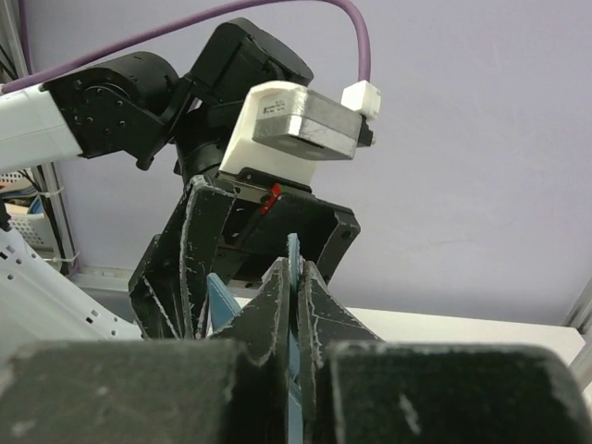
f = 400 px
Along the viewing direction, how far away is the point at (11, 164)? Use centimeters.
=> The point at (11, 164) sits 31 cm from the camera.
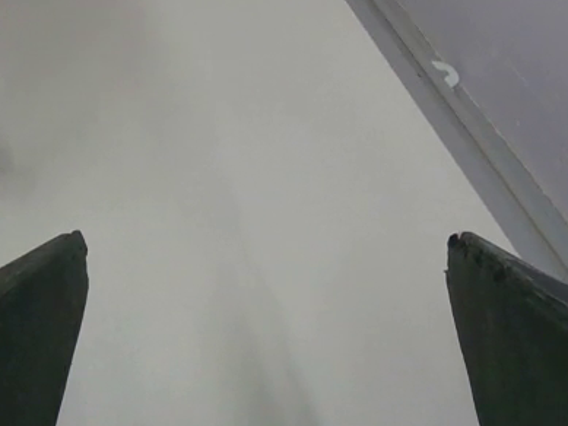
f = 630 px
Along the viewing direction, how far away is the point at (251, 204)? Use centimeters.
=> The point at (251, 204) sits 34 cm from the camera.
